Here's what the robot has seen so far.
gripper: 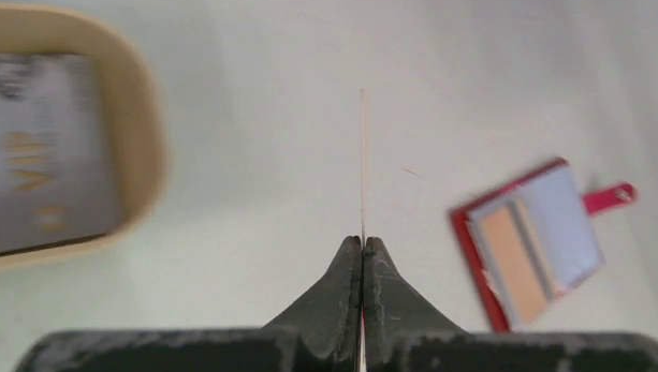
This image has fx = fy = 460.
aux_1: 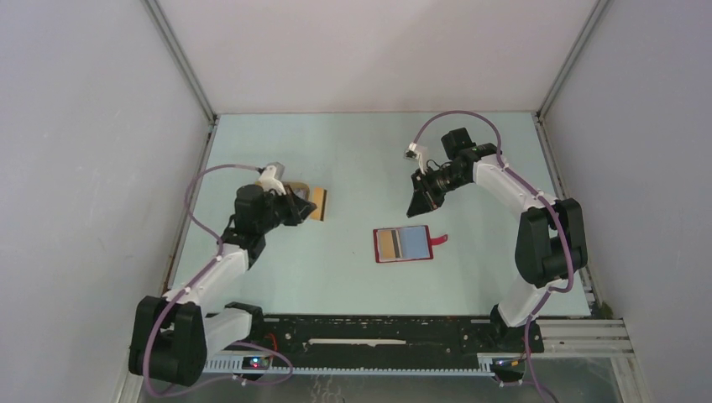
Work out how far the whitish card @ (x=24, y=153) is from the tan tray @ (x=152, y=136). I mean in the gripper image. 5.1 centimetres
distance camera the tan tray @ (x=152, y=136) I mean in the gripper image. 22.0 centimetres
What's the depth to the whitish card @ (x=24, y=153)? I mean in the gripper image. 20.7 centimetres
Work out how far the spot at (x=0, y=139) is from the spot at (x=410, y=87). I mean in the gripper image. 24.7 centimetres
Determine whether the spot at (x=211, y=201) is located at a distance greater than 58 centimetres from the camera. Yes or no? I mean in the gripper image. no
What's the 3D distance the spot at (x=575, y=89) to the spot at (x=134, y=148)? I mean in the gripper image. 41.5 centimetres
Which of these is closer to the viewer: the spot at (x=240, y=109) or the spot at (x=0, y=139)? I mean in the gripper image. the spot at (x=0, y=139)
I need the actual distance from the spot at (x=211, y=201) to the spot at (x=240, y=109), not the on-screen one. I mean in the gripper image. 5.7 centimetres
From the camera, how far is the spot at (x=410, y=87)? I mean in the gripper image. 34.2 centimetres
